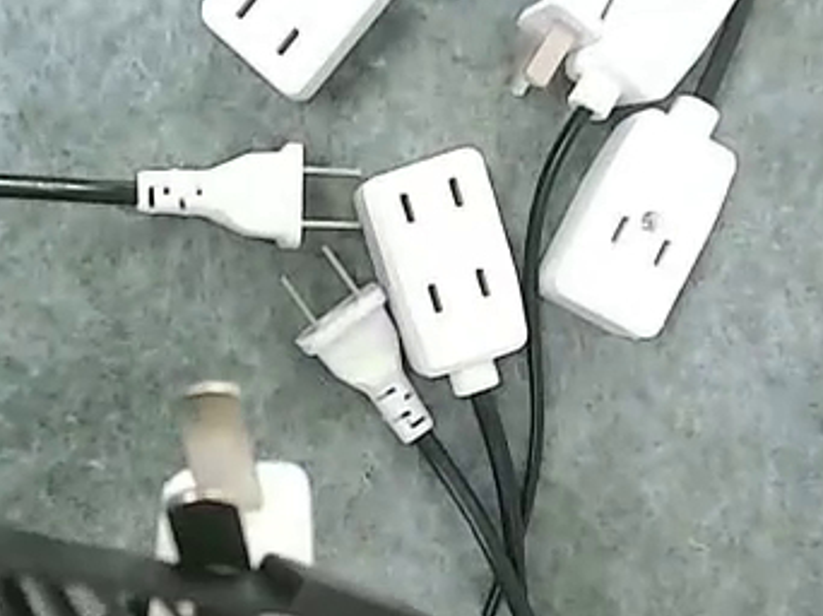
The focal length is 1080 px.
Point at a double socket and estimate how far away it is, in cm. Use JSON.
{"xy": [448, 261], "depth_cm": 25.7}
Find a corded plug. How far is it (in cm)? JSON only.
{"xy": [229, 193], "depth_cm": 25.3}
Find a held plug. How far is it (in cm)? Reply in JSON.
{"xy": [234, 523], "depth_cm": 11.2}
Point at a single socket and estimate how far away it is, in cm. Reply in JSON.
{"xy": [641, 222], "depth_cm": 26.2}
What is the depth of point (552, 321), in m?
0.277
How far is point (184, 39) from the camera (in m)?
0.262
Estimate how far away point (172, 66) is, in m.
0.262
